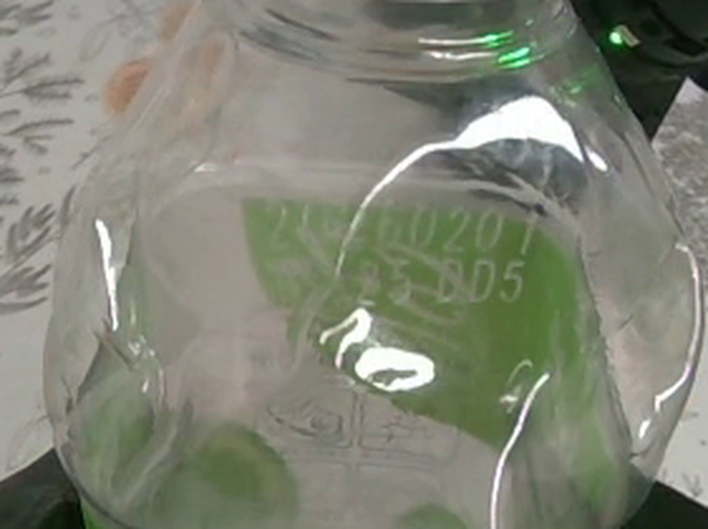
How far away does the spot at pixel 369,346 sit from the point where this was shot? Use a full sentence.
The spot at pixel 369,346 lies at roughly 3.1 inches from the camera.
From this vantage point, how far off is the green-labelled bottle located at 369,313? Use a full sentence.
The distance between the lens and the green-labelled bottle located at 369,313 is 3.1 inches.
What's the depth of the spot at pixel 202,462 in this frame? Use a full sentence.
The spot at pixel 202,462 has a depth from the camera of 3.2 inches.
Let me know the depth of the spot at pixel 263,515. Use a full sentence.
From where the picture was taken, the spot at pixel 263,515 is about 3.1 inches away.
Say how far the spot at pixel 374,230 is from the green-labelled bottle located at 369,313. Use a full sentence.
The spot at pixel 374,230 and the green-labelled bottle located at 369,313 sit about 0.3 inches from each other.
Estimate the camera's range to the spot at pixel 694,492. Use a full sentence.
Measured from the camera, the spot at pixel 694,492 is 15.1 inches away.
